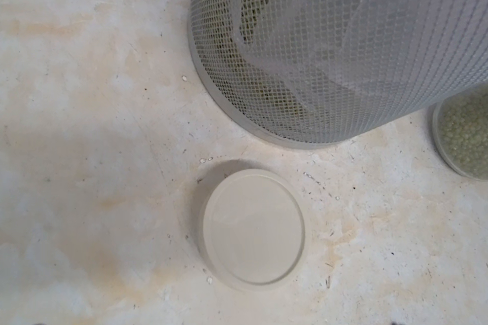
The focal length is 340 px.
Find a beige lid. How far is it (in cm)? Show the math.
Position in the image: (253, 229)
Endpoints: (201, 251), (301, 208)
Span in the image = √((301 - 201)² + (251 - 208)²) = 109 px
Real span ≈ 7.8 cm
Depth = focal length × real span / span in the image = 340 × 7.8 / 109 = 24.3 cm
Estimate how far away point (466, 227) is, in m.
0.29
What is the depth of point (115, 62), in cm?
26.1
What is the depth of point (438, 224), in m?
0.29
